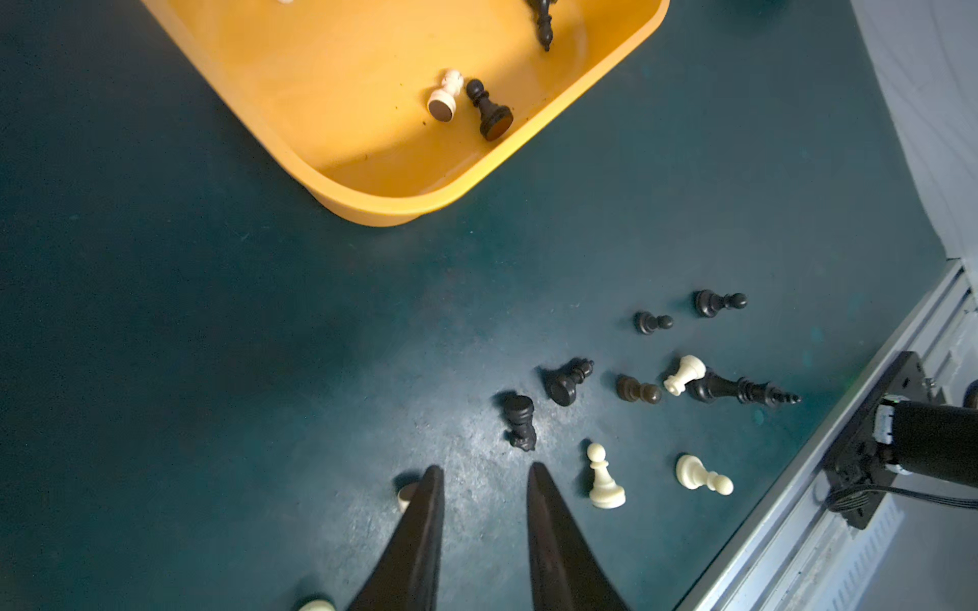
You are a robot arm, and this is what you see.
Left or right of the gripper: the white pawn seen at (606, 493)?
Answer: right
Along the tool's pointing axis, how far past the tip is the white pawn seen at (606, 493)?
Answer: 7.2 cm
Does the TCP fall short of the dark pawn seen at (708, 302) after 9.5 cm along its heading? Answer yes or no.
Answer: yes
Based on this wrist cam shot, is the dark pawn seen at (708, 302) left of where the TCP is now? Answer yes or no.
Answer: no
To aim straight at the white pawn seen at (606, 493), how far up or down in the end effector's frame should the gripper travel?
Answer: 10.3 cm down
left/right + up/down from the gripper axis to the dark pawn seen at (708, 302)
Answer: 17.2 cm right; 3.3 cm down
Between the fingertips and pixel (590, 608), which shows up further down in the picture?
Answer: pixel (590, 608)
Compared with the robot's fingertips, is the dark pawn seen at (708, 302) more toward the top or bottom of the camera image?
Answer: top
